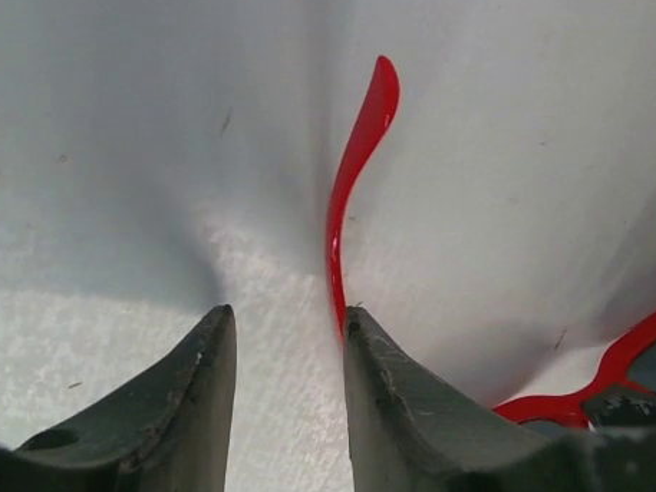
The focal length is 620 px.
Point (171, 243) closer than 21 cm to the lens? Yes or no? Yes.
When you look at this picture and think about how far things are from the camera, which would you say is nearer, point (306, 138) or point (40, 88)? Point (40, 88) is in front.
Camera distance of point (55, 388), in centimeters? About 14.7 cm.
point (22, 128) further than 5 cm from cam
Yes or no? Yes.
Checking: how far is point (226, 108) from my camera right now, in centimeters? That's 12.3 cm.
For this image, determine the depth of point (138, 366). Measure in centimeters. Estimated at 15.3 cm.
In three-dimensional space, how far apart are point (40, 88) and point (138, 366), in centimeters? That's roughly 7.4 cm.
